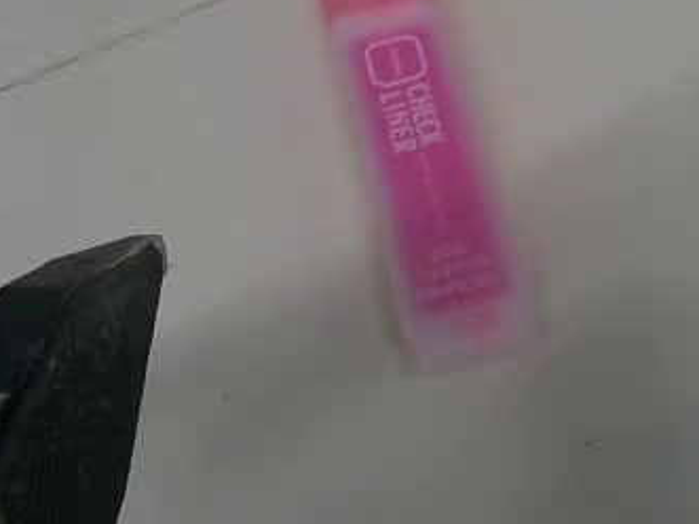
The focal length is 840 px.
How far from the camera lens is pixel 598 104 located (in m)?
0.173

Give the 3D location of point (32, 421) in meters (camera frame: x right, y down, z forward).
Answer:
(-0.025, 0.012, 0.068)

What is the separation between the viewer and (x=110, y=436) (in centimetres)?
8.5

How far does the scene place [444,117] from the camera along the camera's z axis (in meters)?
0.162

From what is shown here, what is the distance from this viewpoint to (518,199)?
169mm

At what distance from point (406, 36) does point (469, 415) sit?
77 millimetres

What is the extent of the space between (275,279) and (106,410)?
8.9cm

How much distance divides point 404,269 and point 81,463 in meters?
0.084

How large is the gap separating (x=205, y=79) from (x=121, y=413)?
0.400 feet

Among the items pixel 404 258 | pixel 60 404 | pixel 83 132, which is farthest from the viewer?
pixel 83 132

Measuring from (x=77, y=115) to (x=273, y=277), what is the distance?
0.225 feet

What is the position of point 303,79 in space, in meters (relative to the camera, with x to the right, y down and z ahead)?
(-0.011, -0.042, 0.190)

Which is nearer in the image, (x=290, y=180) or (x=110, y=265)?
(x=110, y=265)

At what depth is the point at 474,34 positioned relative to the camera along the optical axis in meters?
0.186

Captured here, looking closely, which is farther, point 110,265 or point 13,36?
point 13,36

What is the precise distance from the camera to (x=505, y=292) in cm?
14.8

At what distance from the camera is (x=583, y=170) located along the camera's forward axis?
0.169 m

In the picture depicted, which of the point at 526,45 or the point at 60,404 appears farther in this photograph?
the point at 526,45

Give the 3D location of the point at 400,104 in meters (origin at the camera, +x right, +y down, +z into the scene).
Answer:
(0.010, -0.031, 0.164)

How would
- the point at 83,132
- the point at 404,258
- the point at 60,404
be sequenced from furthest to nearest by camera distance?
the point at 83,132, the point at 404,258, the point at 60,404

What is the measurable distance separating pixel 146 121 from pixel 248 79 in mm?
26

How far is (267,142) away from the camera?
0.185 metres

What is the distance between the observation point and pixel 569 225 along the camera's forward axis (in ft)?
0.540
